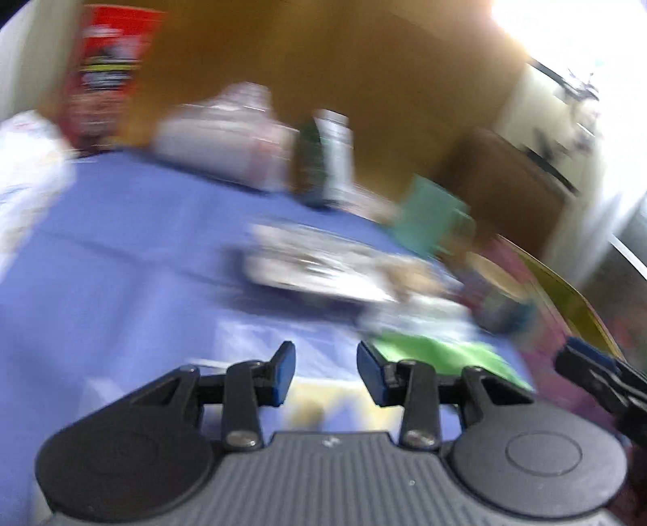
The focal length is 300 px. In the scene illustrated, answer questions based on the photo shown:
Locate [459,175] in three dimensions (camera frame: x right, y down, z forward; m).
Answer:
(0.220, -0.177, 0.465)

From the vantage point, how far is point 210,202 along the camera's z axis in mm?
284

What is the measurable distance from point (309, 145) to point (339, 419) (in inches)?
13.78

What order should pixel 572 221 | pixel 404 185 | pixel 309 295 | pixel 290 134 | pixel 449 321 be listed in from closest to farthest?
1. pixel 309 295
2. pixel 449 321
3. pixel 290 134
4. pixel 404 185
5. pixel 572 221

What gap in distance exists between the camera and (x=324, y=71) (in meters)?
0.357

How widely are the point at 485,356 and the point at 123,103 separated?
47.0cm

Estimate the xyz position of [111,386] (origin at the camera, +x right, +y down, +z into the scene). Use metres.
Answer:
(-0.107, 0.053, 0.111)

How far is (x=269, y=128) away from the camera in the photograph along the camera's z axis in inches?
12.88

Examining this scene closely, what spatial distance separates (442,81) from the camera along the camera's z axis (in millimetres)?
374

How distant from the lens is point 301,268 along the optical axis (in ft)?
0.703

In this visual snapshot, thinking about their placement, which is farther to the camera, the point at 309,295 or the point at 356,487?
the point at 309,295

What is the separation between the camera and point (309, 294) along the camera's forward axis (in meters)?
0.228

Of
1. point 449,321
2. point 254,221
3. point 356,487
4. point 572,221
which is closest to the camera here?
point 356,487

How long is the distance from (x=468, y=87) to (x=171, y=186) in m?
0.456

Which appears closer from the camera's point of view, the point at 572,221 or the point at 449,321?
the point at 449,321

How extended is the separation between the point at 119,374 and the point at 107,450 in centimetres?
9.6

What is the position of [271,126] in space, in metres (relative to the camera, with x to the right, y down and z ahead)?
(-0.073, -0.187, 0.332)

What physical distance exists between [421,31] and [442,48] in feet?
0.140

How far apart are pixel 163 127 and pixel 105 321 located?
0.895 feet

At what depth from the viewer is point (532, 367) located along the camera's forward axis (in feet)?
0.911

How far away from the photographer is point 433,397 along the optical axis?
77mm

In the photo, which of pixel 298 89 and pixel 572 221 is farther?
pixel 572 221

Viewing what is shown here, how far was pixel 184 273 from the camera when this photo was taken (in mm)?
194
